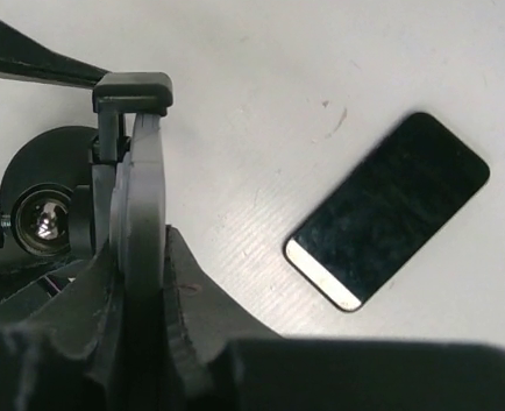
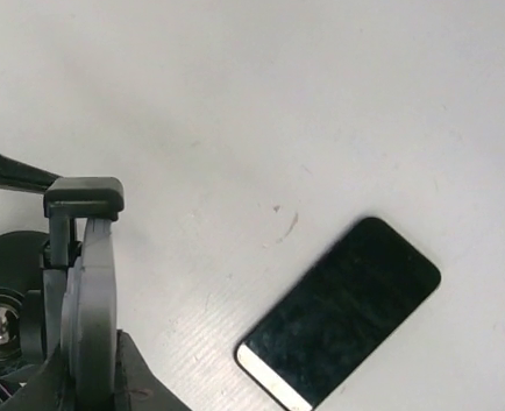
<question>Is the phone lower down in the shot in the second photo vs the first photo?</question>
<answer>yes</answer>
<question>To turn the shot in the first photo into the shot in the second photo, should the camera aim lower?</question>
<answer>no</answer>
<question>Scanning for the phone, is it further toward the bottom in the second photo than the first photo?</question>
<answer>yes</answer>
